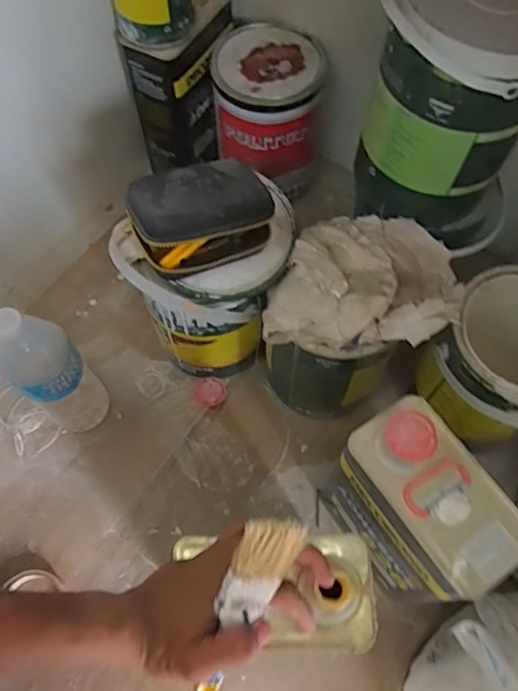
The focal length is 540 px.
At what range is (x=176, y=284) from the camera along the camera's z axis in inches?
22.42

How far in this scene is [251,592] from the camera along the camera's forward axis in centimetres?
34.0

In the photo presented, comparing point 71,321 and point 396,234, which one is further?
point 71,321

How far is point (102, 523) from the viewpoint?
2.242 ft

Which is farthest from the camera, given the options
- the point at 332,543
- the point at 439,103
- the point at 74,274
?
the point at 74,274

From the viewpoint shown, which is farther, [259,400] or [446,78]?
[259,400]

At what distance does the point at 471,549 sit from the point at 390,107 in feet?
1.397

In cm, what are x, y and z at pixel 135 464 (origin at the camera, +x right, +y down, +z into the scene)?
(-16.7, 16.1, 71.8)

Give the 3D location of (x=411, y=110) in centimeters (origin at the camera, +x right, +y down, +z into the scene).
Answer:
(14.6, -22.4, 52.4)

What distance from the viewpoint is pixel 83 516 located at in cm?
68.8

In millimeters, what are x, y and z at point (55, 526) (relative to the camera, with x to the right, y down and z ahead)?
(-262, 233, 682)

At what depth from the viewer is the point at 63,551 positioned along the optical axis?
66.7 cm

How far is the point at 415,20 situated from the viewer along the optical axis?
18.21 inches

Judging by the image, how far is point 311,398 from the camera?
72.6 centimetres

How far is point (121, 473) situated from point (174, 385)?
0.464 feet

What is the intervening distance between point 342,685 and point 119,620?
362 mm

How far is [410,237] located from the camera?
0.619m

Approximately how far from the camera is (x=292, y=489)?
0.696 meters

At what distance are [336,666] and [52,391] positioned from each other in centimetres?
45.4

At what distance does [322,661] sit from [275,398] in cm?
33.2

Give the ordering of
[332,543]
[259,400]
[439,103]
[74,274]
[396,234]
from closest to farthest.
[332,543], [439,103], [396,234], [259,400], [74,274]

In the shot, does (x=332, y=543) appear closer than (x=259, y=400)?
Yes

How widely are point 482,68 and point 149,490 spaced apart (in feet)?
1.935
